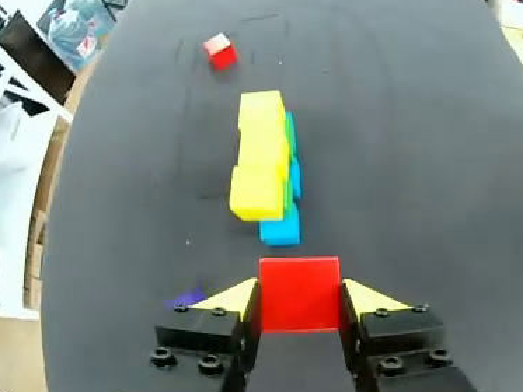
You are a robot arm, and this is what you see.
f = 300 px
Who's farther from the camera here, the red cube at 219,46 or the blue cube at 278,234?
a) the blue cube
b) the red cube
b
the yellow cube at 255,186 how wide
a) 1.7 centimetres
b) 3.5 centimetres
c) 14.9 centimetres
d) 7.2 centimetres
b
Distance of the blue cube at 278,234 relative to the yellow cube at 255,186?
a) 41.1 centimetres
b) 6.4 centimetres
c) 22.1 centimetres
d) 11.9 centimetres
b
